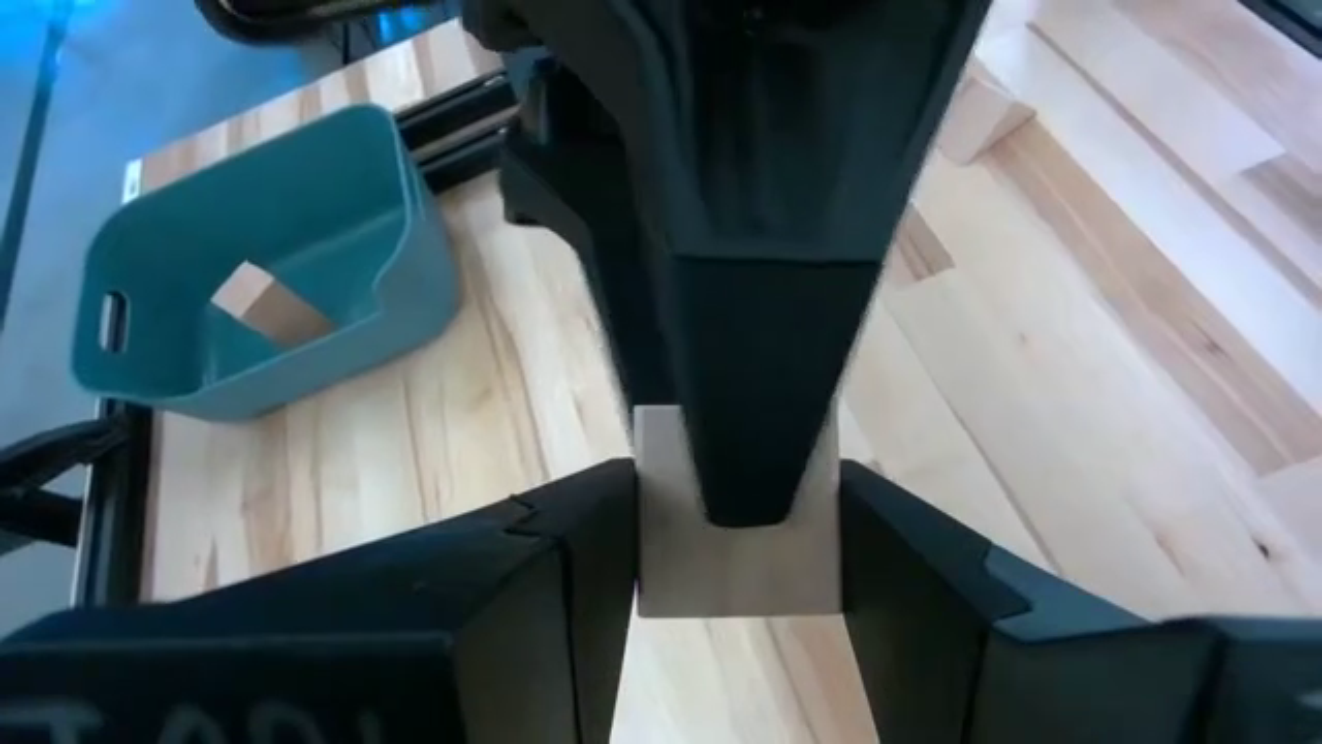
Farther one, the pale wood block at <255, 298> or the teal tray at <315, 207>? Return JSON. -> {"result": "teal tray"}
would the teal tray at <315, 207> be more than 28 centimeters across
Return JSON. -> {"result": false}
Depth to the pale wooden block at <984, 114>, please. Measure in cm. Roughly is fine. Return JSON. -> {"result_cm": 40}
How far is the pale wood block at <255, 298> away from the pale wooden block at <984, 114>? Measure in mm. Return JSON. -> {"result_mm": 435}
